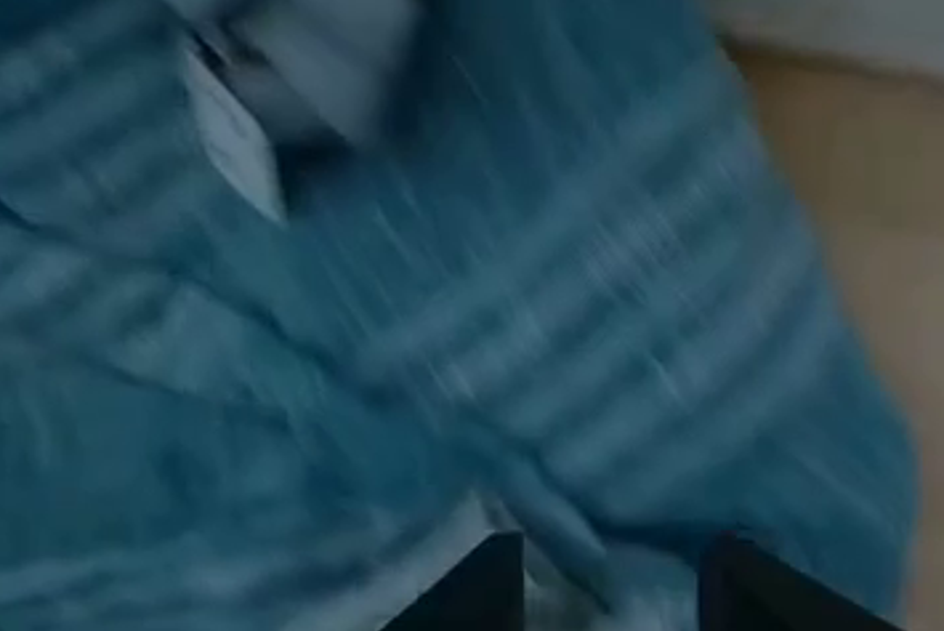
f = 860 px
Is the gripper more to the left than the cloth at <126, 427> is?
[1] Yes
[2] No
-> 2
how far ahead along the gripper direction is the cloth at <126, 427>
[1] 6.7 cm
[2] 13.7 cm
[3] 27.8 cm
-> 2
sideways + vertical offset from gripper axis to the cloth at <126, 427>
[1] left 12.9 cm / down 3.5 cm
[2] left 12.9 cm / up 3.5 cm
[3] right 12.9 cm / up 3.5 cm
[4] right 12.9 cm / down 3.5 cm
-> 1
